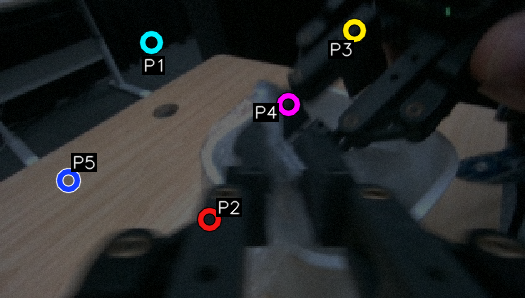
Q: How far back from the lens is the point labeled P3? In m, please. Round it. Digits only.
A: 0.13
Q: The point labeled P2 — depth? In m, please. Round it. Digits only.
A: 0.07
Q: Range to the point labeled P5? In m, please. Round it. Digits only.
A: 0.39
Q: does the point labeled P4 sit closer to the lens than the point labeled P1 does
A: Yes.
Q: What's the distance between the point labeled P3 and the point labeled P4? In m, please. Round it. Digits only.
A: 0.05
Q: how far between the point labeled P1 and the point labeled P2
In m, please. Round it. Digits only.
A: 2.71
